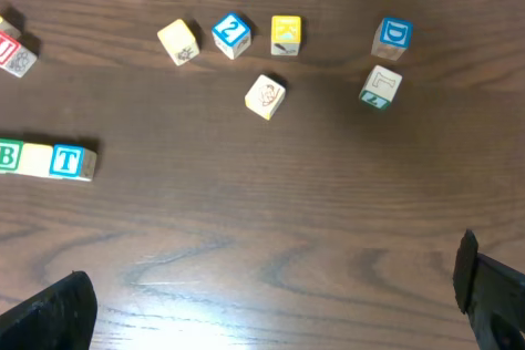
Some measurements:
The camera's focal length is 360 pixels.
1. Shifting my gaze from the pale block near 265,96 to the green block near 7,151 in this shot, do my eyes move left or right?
left
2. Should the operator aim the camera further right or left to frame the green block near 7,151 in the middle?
left
